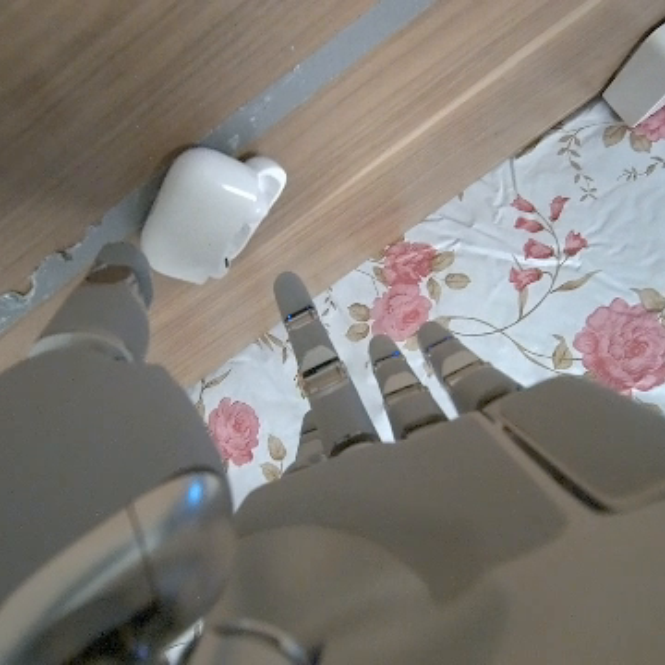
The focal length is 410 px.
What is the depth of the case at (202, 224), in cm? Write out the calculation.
True span ≈ 5.3 cm
Edge pixels: (176, 277), (236, 158)
Span in pixels = √((236 - 176)² + (277 - 158)²) = 133 px
Depth = focal length · true span / span in pixels = 410 · 5.3 / 133 = 16.3 cm
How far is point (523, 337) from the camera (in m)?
0.387
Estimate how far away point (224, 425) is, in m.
0.432
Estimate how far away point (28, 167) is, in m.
0.125
